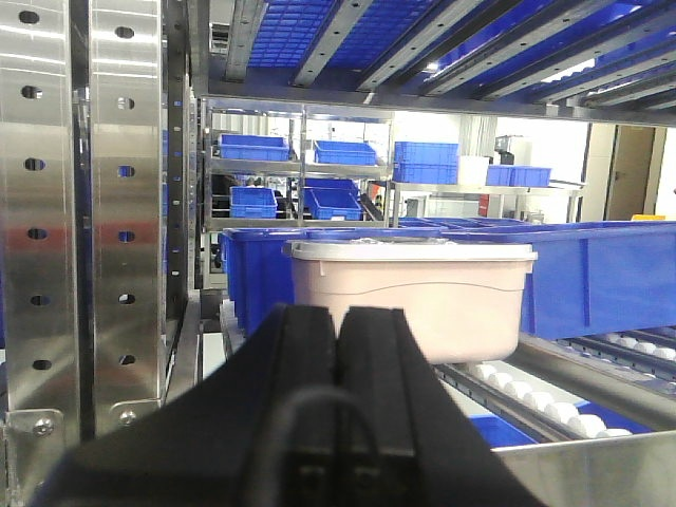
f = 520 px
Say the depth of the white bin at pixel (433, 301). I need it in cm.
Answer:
Around 62.4 centimeters.
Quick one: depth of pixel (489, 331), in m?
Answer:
0.652 meters, roughly.
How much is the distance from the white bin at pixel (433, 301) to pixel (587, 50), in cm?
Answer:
About 54.3 centimeters, straight-line.
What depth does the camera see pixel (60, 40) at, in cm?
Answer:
Depth: 32.1 centimeters.
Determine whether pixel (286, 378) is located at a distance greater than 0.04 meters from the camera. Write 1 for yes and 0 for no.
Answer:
1
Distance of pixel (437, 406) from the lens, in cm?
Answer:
Roughly 8.2 centimeters from the viewpoint.
